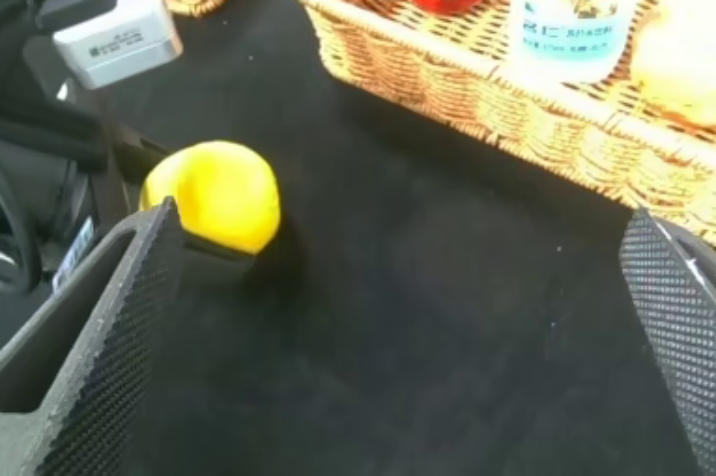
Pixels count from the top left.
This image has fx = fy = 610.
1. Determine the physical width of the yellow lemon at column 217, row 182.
Somewhere near 2.5 inches.
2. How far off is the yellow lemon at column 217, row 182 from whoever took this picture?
Close to 11.7 inches.
